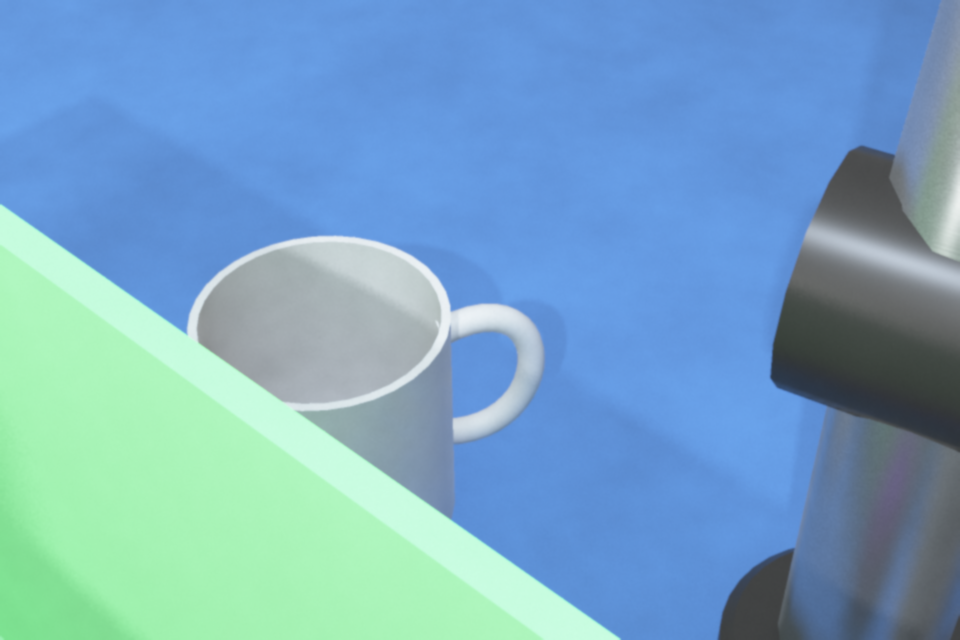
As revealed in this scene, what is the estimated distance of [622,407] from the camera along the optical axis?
0.568 meters

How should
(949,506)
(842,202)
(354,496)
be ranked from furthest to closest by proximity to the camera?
1. (949,506)
2. (842,202)
3. (354,496)

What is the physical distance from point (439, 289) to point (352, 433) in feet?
0.207

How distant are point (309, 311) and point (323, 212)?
0.150 m

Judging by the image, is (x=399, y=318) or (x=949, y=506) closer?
(x=949, y=506)

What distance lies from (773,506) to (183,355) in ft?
1.031

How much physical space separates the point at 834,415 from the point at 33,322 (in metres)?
0.202

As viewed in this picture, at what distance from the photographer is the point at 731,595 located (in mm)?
459

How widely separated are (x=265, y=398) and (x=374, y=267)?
0.248 metres

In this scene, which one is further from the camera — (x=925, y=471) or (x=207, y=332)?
(x=207, y=332)

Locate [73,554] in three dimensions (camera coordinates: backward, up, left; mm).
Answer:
(-373, -62, 107)

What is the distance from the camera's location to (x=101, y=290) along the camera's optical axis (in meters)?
0.284

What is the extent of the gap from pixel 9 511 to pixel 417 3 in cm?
48.8

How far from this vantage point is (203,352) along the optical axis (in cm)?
27.0

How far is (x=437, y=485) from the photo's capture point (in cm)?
49.6

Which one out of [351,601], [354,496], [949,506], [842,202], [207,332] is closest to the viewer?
[354,496]

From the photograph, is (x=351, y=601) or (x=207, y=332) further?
(x=207, y=332)

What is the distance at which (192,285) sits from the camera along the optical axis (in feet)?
2.052

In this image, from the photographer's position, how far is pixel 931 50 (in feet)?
1.060

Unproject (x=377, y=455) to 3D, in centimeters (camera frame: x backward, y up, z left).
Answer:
(-46.0, -4.4, 3.3)

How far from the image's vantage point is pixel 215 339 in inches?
19.43

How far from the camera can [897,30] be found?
0.787m

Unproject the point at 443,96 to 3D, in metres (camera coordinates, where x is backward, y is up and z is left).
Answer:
(-0.739, 0.117, 0.019)
